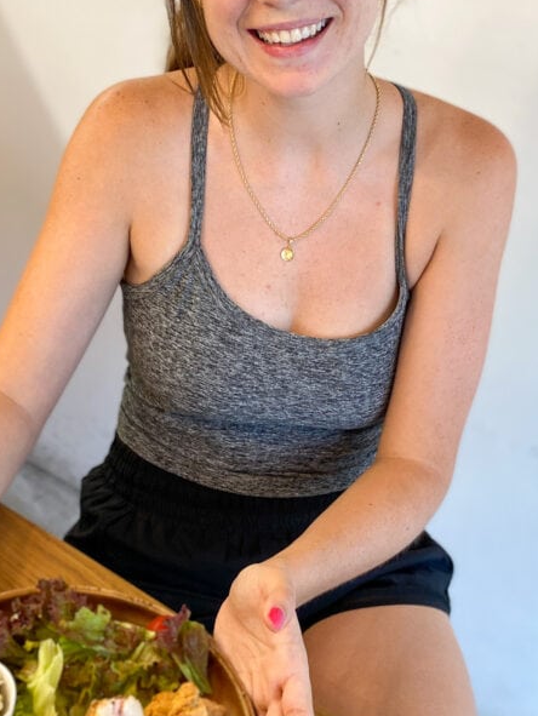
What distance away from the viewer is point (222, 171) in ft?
4.24

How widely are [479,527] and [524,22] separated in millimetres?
886

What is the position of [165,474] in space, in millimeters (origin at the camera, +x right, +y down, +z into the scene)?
(-131, 147, 1364)

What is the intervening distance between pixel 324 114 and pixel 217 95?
133mm

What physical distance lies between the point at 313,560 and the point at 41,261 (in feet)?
1.53

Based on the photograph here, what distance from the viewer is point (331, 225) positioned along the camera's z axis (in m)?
1.28

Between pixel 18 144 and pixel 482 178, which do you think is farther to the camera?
pixel 18 144

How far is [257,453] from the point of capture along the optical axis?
4.34ft

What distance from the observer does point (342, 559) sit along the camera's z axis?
109cm

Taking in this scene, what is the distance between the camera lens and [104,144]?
126 cm

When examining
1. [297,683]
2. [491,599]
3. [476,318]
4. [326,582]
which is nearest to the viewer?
[297,683]

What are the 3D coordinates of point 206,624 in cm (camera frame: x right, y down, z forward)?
(-8, 32, 130)

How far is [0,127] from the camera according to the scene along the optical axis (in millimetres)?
2523

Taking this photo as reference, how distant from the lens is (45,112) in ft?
7.88

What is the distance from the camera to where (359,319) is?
4.16 ft

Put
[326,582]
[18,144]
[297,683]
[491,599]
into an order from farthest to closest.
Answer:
[18,144]
[491,599]
[326,582]
[297,683]

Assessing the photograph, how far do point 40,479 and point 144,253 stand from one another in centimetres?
152

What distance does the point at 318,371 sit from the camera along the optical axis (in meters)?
1.26

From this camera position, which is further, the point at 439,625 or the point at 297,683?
the point at 439,625

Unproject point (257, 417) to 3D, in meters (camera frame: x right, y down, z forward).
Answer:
(-0.01, 0.07, 1.29)

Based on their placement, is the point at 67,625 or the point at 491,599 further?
the point at 491,599

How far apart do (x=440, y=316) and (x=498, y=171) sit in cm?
19

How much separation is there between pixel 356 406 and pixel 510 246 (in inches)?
24.8
